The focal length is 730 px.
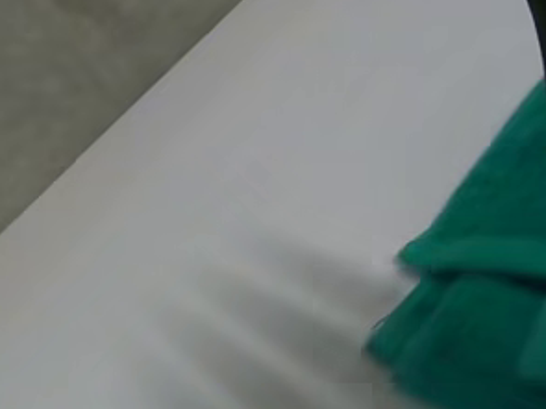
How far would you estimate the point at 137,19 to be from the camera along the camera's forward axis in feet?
2.20

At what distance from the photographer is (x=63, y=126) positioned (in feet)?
2.14

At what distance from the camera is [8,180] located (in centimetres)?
63.6

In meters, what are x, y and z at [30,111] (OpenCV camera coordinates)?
(-0.219, -0.083, 0.635)

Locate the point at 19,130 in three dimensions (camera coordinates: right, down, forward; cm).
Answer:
(-22.8, -6.6, 63.3)

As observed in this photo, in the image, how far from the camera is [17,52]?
62.0cm

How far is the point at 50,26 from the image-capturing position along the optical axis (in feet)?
2.07

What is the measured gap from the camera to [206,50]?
0.67m

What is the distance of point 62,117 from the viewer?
2.136ft

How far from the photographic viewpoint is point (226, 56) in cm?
61.3

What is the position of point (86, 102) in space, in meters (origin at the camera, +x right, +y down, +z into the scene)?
(-0.174, -0.095, 0.660)

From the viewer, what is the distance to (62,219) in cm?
57.3
